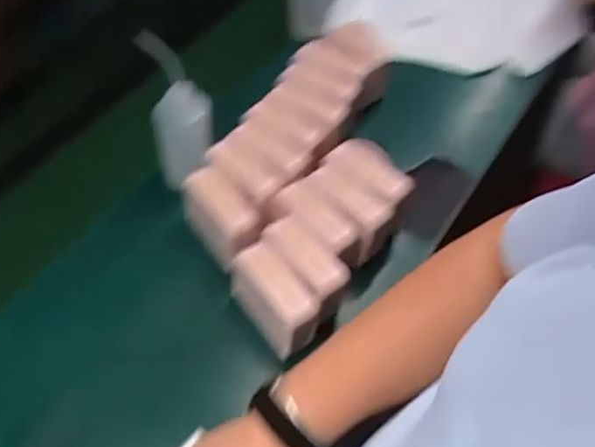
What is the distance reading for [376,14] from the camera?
1.150m

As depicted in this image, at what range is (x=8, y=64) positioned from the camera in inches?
47.80

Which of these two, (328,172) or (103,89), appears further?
(103,89)

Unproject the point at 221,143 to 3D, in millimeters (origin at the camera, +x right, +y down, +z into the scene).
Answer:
(-111, -113, 779)

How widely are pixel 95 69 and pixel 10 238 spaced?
59.8 centimetres

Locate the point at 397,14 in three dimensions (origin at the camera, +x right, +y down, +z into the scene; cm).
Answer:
(18.8, -40.5, 113.7)

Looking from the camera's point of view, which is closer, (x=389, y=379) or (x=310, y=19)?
(x=389, y=379)

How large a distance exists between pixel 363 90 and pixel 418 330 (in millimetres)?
528

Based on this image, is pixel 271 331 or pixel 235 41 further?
pixel 235 41

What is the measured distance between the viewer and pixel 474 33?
4.040 feet

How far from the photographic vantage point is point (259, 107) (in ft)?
2.705

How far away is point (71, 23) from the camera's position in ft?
3.715

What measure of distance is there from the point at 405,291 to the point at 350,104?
0.465 metres

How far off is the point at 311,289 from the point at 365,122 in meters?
0.402

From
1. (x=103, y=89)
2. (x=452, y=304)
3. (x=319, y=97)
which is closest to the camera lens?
(x=452, y=304)

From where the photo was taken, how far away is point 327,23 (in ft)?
3.726

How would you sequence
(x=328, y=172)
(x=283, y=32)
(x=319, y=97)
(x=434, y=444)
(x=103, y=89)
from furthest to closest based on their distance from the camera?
(x=103, y=89) > (x=283, y=32) > (x=319, y=97) > (x=328, y=172) > (x=434, y=444)

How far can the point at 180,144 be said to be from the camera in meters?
0.771

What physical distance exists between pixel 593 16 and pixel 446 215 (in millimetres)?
564

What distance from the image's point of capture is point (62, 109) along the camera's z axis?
1.350 m

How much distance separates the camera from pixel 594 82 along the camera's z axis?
1.068m

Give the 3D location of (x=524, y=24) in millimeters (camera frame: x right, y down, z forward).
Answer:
(473, -420, 1272)

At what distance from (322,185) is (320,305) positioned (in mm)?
179
